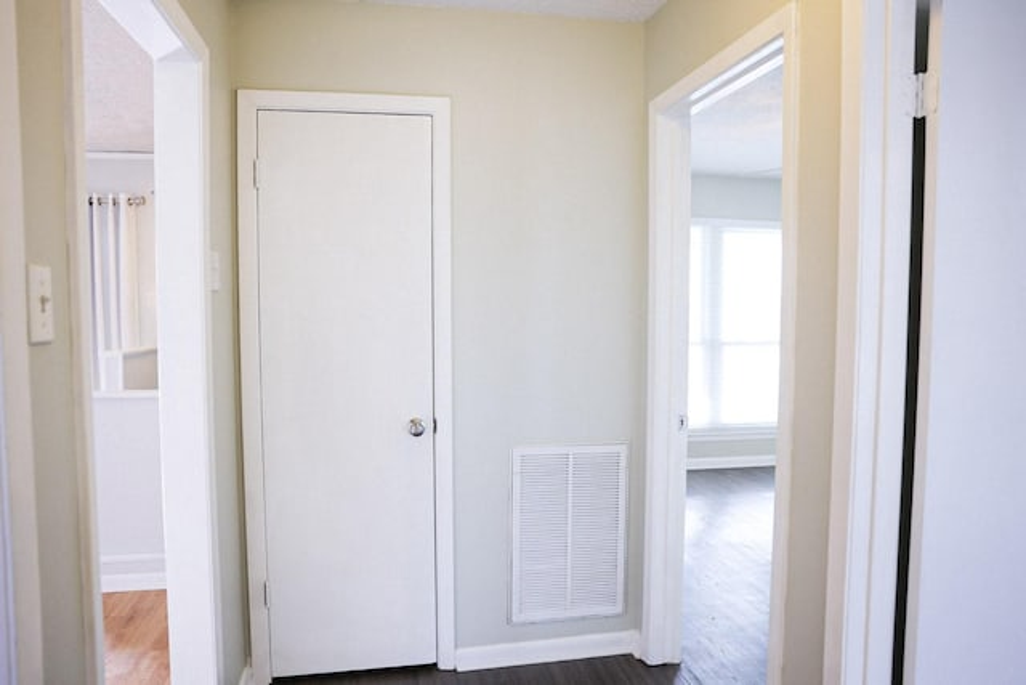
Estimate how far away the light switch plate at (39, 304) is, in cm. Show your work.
Edges: (39, 264), (41, 344)
Real size ≈ 11.7 cm
Size in pixels = √((41 - 39)² + (344 - 264)²) = 80 px
Focal length ≈ 600 px
Depth = focal length × real size / size in pixels = 600 × 11.7 / 80 = 87.8 cm
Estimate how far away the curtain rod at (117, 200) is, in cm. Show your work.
Edges: (88, 200), (146, 200)
Real size ≈ 41.4 cm
Size in pixels = 146 - 88 = 58 px
Depth = focal length × real size / size in pixels = 600 × 41.4 / 58 = 428.3 cm
